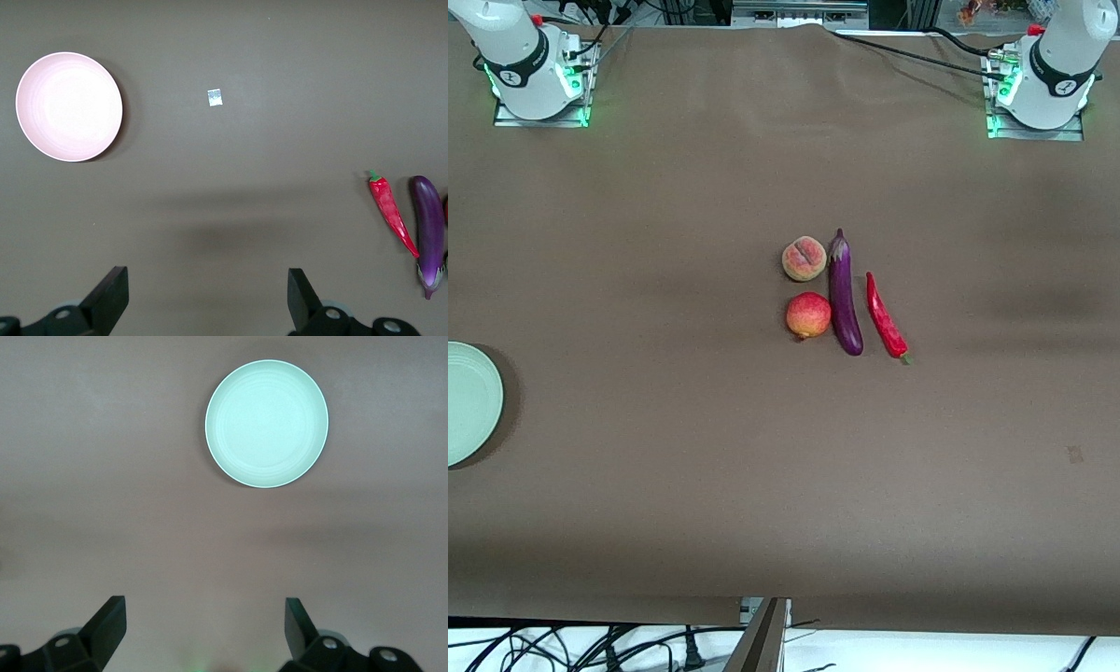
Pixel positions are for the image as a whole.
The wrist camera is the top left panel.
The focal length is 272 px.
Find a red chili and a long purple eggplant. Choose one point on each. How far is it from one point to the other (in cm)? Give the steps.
Red chili: at (392, 220), depth ≈ 51.9 cm
Long purple eggplant: at (429, 231), depth ≈ 50.8 cm
Difference across the image ≈ 6.6 cm
Depth difference = 51.9 - 50.8 = 1.1 cm
Distance = √(difference across the image² + depth difference²) = √(6.6² + 1.1²) = 6.7 cm
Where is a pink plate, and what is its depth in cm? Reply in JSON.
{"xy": [68, 107], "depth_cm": 51.8}
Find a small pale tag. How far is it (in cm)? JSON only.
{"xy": [215, 97], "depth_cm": 51.5}
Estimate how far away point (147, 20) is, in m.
0.50
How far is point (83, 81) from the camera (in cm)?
51.1
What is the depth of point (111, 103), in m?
0.51
